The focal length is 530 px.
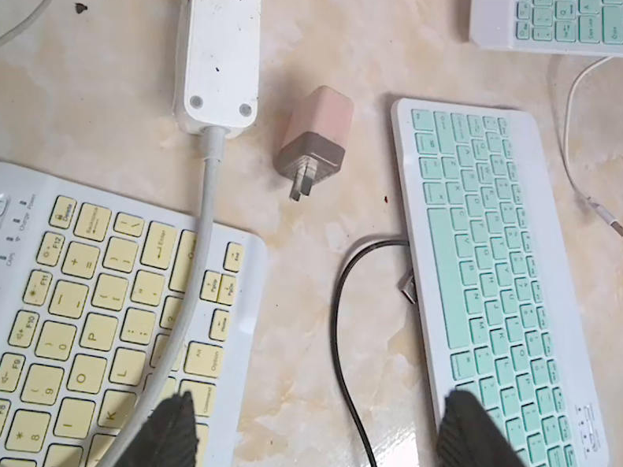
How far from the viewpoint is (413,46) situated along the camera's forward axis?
39.1 cm

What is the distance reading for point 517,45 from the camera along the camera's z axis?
0.392 metres

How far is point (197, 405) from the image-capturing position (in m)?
0.279

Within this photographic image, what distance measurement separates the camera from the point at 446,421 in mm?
101

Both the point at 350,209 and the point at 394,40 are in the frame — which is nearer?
the point at 350,209

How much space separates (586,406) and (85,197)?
36.3cm

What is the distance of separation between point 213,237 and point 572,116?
1.166 ft

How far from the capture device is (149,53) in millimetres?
290

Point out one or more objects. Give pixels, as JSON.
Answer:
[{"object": "white cable", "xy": [564, 141]}]

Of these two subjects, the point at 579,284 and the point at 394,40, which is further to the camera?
the point at 579,284

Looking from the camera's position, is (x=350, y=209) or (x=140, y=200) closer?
(x=140, y=200)

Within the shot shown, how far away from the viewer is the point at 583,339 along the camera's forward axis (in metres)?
0.417

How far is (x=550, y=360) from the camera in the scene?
0.396 metres

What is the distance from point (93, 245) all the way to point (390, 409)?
0.191m

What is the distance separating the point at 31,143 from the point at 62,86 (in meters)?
0.032

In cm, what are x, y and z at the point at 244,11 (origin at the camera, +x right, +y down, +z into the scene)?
(-3.9, -12.3, 29.3)

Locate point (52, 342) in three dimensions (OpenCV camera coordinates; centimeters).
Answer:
(-11.6, 4.3, 25.0)

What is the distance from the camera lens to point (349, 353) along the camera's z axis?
32.8cm
